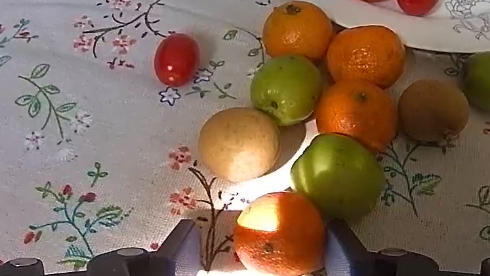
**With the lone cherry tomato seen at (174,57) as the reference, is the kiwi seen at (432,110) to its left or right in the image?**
Right.

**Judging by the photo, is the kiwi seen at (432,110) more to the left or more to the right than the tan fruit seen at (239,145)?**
Right.

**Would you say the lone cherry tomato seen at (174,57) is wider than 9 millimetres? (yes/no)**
Yes.

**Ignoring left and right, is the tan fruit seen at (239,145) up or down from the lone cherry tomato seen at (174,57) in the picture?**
Down.

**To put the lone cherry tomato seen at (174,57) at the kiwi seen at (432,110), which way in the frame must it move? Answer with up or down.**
Down.

